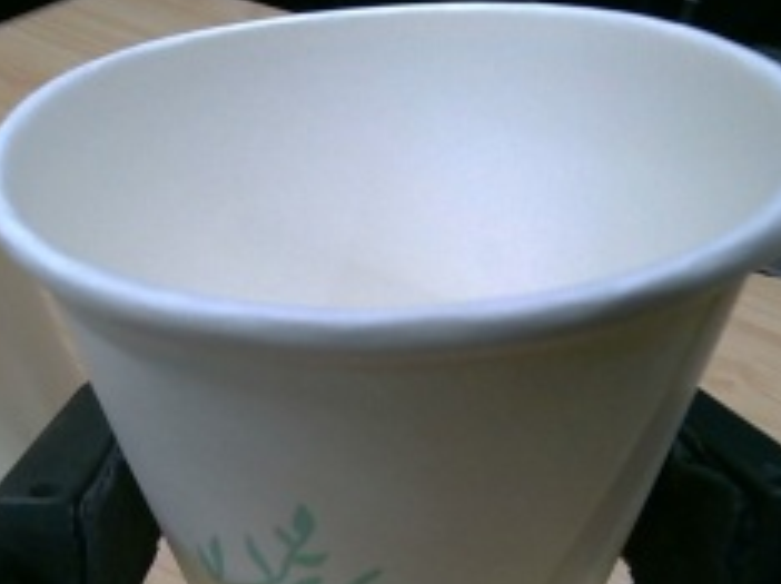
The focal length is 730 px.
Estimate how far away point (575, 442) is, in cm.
5.0
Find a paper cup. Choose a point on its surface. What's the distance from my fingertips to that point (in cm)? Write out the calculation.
Where the fingertips would meet: pixel (376, 412), depth ≈ 11.2 cm
Paper cup: pixel (395, 228), depth ≈ 9.6 cm
Ahead = object depth - fingertip depth = 9.6 - 11.2 = -1.6 cm
Right of the fingertips ≈ 0.1 cm
Down from the fingertips ≈ -2.5 cm
Total distance = √(ahead² + right² + down²) = √((-1.6)² + 0.1² + (-2.5)²) = 3.0 cm
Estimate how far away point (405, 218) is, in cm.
9.5
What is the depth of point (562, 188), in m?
0.085
